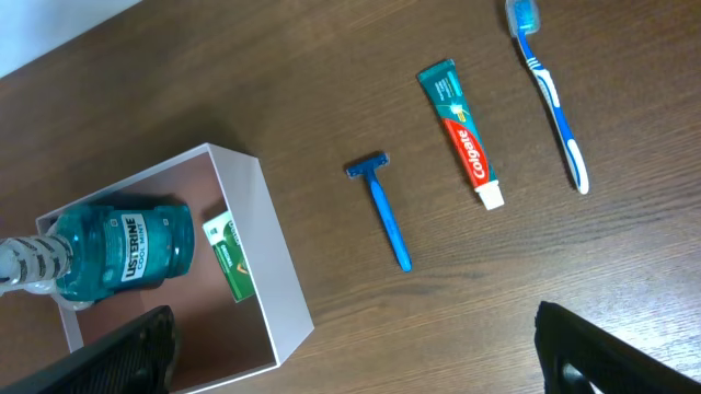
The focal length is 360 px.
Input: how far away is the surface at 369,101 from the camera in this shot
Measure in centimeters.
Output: 36.2 centimeters.
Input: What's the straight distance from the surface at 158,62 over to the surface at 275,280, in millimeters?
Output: 297 millimeters.
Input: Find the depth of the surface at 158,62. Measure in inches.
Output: 16.3 inches.
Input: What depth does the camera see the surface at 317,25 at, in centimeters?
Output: 37.6 centimeters.
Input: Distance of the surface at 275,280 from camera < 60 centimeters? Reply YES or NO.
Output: YES.
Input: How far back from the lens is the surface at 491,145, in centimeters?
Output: 33.7 centimeters.
